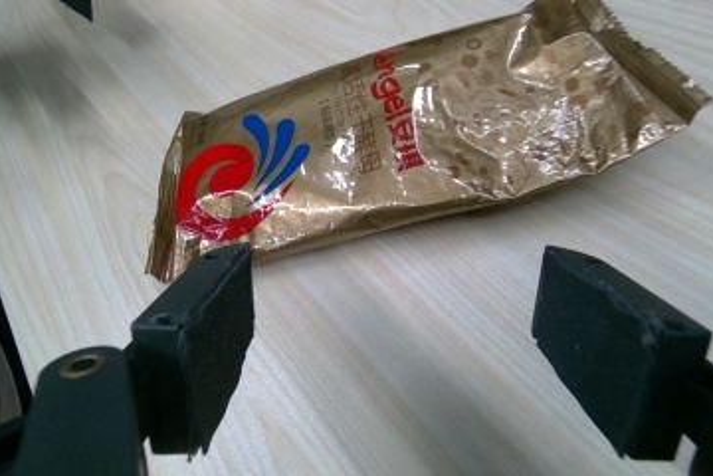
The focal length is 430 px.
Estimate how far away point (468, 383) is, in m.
0.135
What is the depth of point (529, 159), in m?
0.148
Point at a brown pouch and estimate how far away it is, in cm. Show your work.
Location: (500, 108)
Edges: (157, 218), (661, 56)
Size in pixels = sqrt((661 - 157)^2 + (218 - 56)^2) = 529 px
Physical size: about 18.9 cm
Distance = focal length * physical size / size in pixels = 430 * 18.9 / 529 = 15.4 cm
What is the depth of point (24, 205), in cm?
22.7
